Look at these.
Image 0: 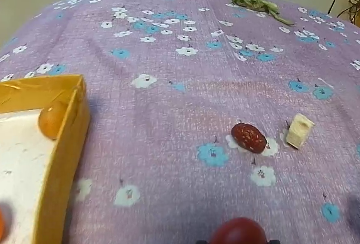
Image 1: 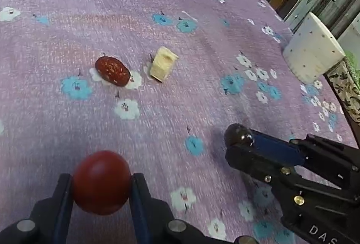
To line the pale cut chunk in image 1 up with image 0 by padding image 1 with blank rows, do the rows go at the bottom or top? top
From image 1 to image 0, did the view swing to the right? no
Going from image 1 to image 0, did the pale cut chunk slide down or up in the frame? down
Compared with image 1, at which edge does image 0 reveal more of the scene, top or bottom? top
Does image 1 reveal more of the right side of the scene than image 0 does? yes
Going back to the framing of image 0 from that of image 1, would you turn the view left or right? left
